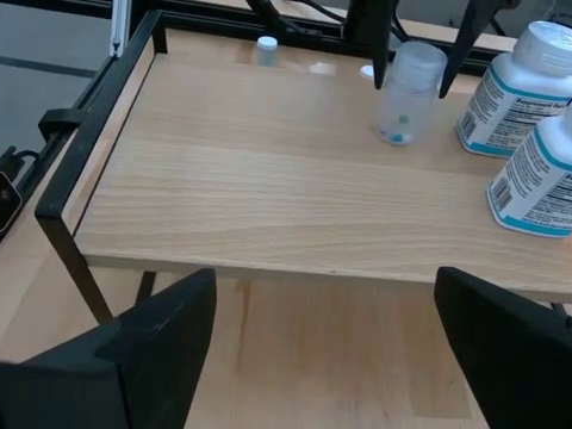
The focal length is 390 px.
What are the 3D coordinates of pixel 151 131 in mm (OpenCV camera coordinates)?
(-87, -53, 248)

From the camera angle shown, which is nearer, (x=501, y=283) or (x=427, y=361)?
(x=501, y=283)

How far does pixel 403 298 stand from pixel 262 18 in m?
0.49

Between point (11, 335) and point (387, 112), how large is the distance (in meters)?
0.33

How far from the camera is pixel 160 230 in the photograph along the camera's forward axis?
0.20 m

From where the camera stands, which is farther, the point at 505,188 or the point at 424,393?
the point at 424,393

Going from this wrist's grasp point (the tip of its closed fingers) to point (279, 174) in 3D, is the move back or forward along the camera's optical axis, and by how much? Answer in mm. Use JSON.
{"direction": "forward", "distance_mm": 129}

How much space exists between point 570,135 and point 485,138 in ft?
0.25

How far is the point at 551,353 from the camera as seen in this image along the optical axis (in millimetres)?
65

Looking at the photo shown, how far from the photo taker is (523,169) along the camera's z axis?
214mm

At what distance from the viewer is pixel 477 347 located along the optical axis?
86mm

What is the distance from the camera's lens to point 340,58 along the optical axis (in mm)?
638

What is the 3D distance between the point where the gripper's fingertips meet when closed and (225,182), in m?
0.13

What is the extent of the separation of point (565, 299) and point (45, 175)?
0.46m

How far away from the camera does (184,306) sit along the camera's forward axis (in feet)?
0.27

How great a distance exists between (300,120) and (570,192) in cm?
16.7

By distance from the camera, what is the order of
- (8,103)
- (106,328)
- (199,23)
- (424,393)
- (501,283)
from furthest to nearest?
(8,103) > (199,23) > (424,393) > (501,283) > (106,328)

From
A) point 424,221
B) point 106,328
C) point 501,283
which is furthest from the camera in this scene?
point 424,221

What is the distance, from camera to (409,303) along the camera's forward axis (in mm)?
361

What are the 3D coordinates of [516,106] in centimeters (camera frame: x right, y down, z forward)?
(14.7, -6.9, 24.4)

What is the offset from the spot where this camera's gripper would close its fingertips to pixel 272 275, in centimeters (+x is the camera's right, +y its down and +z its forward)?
(-1.8, 1.3, 8.9)

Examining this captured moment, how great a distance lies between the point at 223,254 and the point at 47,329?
20.1 centimetres

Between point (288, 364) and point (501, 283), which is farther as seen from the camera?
point (288, 364)

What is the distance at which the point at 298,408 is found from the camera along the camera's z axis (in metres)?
0.29

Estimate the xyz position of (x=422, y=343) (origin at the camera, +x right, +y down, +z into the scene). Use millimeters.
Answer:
(120, 113, 337)

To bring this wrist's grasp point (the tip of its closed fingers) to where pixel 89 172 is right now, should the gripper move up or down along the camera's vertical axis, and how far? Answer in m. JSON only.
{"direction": "up", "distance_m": 0.041}

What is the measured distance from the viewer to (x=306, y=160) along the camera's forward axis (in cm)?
25.0
